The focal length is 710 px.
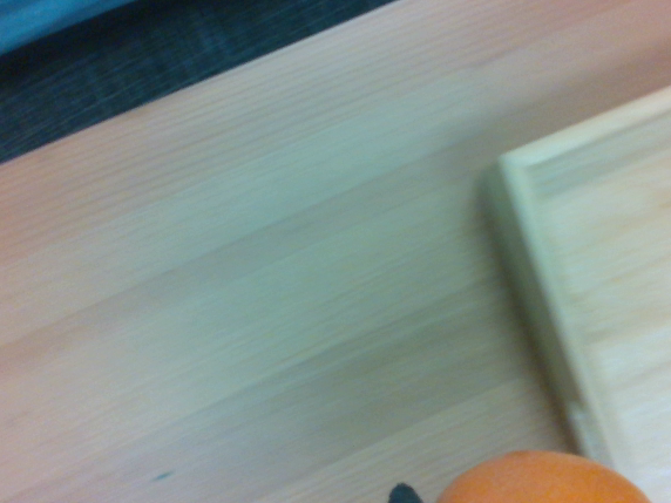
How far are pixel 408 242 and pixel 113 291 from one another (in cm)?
12.1

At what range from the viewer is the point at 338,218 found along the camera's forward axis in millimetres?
293

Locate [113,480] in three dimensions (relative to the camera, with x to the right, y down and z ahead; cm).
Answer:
(-8.7, 8.9, 28.2)

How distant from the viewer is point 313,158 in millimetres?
294

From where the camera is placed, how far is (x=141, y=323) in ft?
0.945

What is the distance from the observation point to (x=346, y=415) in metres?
0.288

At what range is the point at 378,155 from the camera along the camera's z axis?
0.296 meters

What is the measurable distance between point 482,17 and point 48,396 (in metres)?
0.236

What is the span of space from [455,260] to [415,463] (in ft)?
0.274

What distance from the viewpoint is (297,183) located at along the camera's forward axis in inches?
11.54

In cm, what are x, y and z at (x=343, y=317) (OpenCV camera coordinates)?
(0.3, 2.7, 29.2)

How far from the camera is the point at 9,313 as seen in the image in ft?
0.933

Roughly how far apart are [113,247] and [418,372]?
13.3 centimetres

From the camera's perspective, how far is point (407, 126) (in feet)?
0.974

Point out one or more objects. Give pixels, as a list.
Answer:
- tangerine [548, 494]
